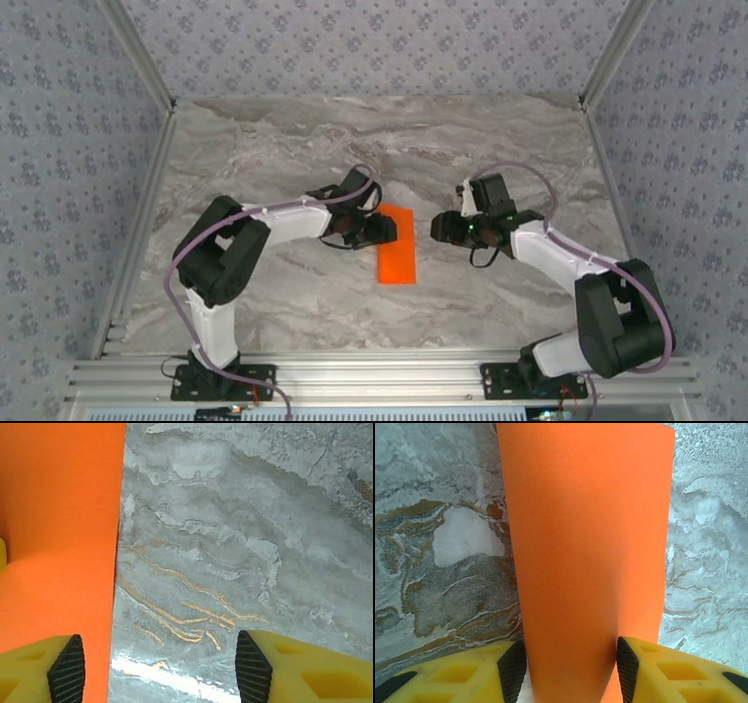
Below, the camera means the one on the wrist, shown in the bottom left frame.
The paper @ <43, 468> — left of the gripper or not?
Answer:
Yes
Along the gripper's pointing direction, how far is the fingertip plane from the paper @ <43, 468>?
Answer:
9.9 centimetres
